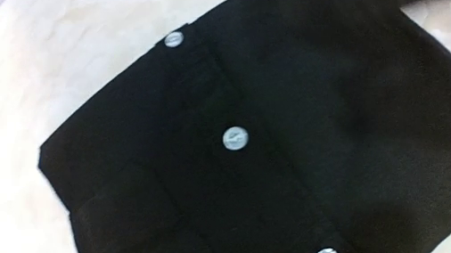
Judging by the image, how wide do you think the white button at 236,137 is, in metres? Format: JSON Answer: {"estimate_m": 0.015}
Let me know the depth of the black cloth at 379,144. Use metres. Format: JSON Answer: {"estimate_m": 0.164}
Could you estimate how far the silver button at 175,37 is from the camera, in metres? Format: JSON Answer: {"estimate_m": 0.204}
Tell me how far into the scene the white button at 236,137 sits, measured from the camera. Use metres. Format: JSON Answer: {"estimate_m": 0.177}
